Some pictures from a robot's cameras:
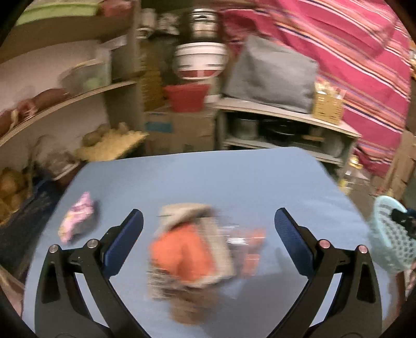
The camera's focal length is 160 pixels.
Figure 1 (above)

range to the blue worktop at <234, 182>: 34.0 centimeters
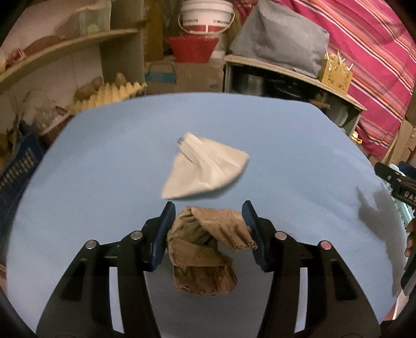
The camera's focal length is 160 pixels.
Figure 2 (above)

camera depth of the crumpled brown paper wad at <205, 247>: 8.3 centimeters
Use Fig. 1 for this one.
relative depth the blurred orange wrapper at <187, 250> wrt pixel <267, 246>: -6.1 centimeters
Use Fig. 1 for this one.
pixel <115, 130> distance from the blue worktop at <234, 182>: 72.9 centimeters
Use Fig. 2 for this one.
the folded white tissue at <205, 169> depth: 16.1 centimeters
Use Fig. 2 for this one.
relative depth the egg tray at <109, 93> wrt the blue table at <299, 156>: 29.2 centimeters
